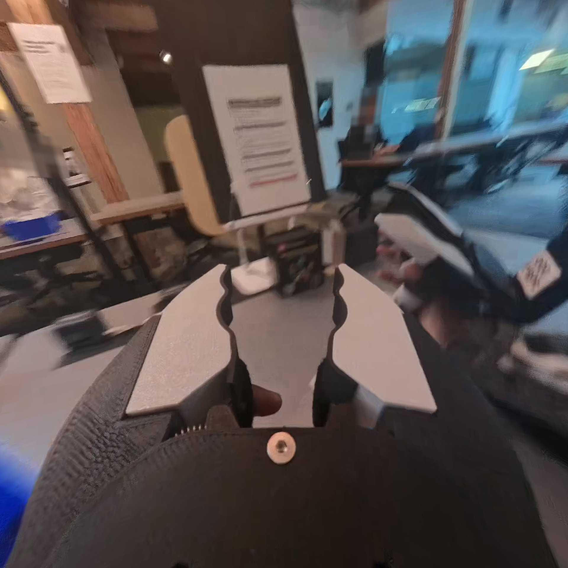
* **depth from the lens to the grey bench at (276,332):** 444 mm.
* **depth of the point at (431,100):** 4398 mm.
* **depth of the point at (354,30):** 4388 mm.
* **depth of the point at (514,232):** 2269 mm.
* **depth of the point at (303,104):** 544 mm.
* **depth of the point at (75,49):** 4081 mm.
